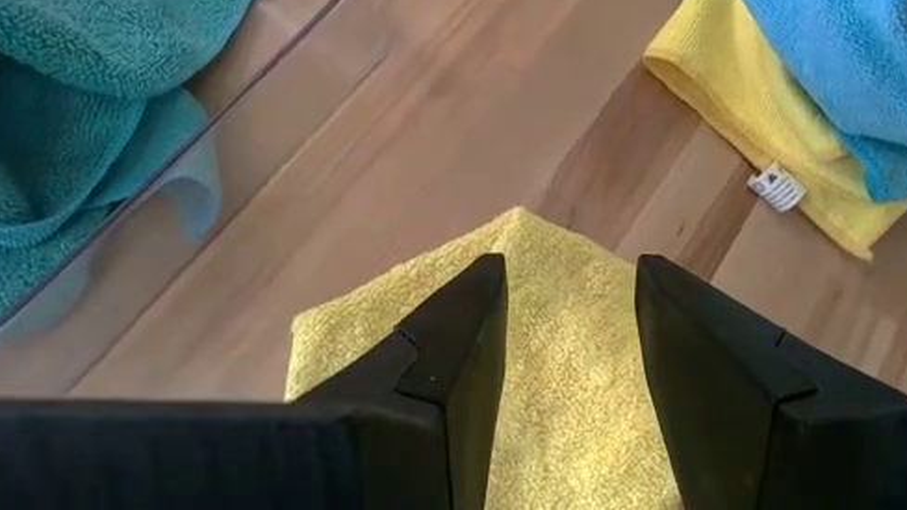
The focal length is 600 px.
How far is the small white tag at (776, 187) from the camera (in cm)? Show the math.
Physical span ≈ 2.2 cm
Edge pixels: (760, 171), (793, 204)
Span in pixels = √((793 − 760)² + (204 − 171)²) = 47 px
Distance = focal length × physical span ÷ span in pixels = 600 × 2.2 ÷ 47 = 28.1 cm
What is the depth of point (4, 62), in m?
0.206
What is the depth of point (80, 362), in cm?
22.2
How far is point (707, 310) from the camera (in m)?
0.081
